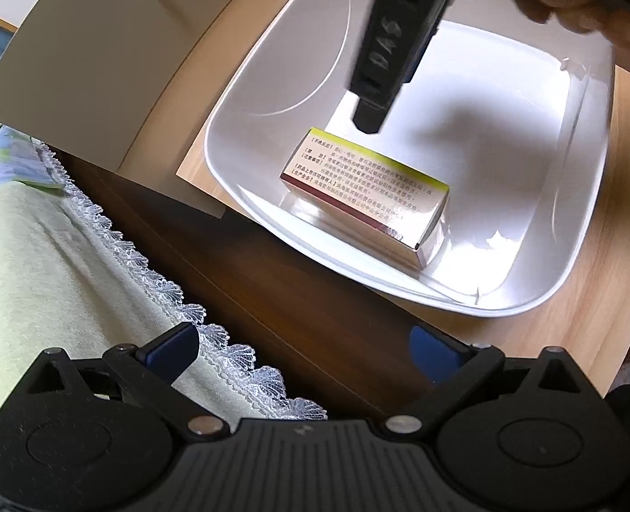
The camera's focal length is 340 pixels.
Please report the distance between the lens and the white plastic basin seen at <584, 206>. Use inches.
approx. 5in
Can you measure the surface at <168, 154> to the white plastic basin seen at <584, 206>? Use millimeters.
approx. 397mm
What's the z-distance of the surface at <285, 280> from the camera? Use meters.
approx. 0.51m
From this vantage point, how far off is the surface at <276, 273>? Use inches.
approx. 21in
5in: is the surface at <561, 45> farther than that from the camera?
yes
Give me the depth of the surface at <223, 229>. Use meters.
approx. 0.59m
